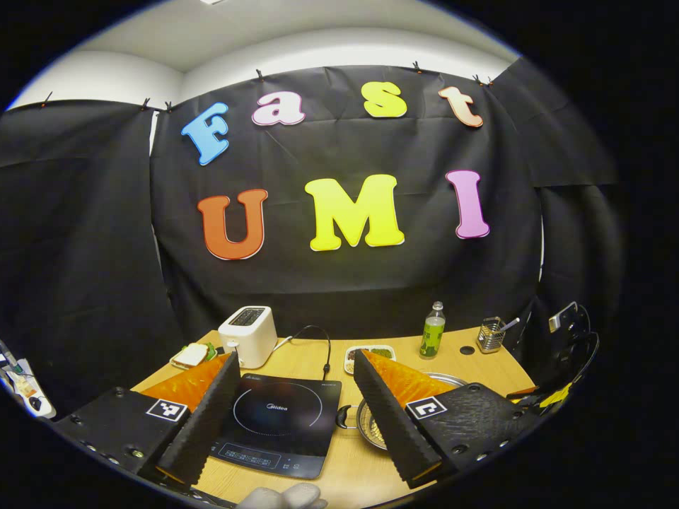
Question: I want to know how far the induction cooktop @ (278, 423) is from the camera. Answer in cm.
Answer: 31.3 cm.

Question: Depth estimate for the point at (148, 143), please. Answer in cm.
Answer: 66.9 cm.

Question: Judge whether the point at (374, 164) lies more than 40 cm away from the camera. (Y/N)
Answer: Y.

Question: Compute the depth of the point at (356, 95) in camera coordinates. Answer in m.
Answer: 0.731 m.

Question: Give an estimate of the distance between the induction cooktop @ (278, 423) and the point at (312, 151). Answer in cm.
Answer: 93.1 cm.

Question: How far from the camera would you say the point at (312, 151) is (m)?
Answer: 0.765 m.

